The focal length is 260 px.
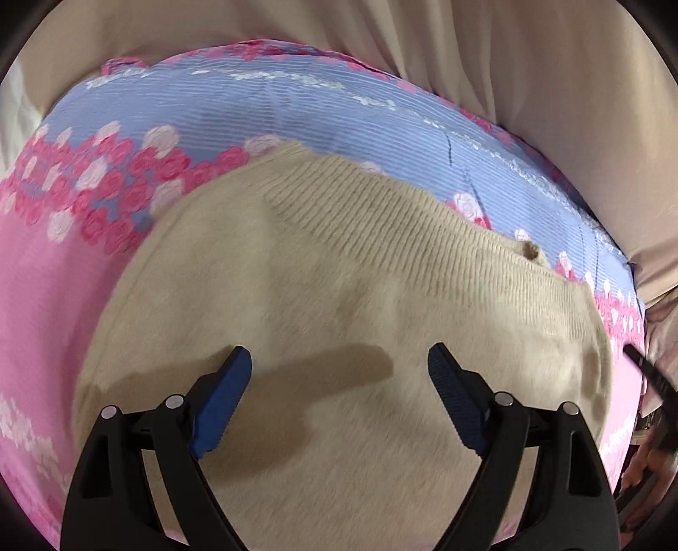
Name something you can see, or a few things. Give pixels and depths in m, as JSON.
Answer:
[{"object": "cream knit garment", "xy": [339, 297], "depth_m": 0.139}, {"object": "small brown button", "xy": [530, 251], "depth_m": 0.214}, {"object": "floral bedcover", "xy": [297, 110], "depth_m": 0.201}]

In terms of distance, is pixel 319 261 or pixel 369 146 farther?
pixel 369 146

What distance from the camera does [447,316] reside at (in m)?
0.16

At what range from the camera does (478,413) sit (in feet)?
0.21

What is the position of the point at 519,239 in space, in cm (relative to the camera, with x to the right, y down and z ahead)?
(18.3, -3.9, 21.6)

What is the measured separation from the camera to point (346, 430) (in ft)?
0.36

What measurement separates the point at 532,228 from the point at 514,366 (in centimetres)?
15.8

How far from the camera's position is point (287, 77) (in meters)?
0.22

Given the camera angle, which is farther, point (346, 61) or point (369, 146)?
point (346, 61)

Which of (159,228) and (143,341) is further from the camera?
(159,228)

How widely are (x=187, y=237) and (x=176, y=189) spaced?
0.06m

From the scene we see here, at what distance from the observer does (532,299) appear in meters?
0.20

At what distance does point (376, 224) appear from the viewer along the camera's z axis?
0.17 metres

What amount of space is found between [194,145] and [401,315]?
20.0 centimetres

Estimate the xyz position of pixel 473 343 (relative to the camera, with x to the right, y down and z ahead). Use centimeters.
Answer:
(9.6, 4.6, 16.3)

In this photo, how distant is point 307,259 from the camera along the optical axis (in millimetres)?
143

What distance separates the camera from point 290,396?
0.11m

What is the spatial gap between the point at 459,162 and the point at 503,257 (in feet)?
0.33
